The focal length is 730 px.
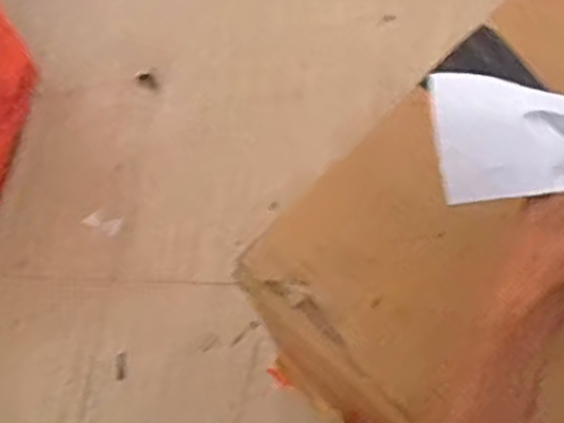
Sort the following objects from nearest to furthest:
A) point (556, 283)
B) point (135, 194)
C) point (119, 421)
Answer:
point (556, 283), point (119, 421), point (135, 194)

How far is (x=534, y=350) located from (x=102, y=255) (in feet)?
2.100

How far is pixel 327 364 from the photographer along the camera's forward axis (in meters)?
0.461

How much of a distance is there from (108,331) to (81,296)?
0.056m

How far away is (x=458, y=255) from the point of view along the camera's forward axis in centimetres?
46.1

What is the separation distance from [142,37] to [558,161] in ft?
2.461

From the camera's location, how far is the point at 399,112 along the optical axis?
1.615 ft

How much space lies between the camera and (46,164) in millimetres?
981

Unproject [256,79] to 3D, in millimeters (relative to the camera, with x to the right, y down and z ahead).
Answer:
(-29, -170, 968)

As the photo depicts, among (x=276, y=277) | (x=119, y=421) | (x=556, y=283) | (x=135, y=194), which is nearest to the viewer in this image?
(x=556, y=283)

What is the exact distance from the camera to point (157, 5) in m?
1.039

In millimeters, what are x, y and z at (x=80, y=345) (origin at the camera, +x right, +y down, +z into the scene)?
(-221, 151, 874)

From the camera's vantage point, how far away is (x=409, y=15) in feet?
3.143

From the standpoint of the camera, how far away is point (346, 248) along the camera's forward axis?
1.563 ft

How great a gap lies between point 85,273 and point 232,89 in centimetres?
28.9

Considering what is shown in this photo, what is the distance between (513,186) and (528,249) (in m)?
0.036

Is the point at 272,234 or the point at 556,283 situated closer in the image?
the point at 556,283

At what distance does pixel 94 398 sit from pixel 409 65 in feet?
1.790

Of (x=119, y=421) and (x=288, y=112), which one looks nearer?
(x=119, y=421)

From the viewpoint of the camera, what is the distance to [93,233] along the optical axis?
92.9cm

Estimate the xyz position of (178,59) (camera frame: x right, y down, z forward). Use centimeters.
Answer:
(-13.0, -20.0, 100.3)

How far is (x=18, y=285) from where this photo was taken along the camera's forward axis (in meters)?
0.919

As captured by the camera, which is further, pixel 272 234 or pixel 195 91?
pixel 195 91
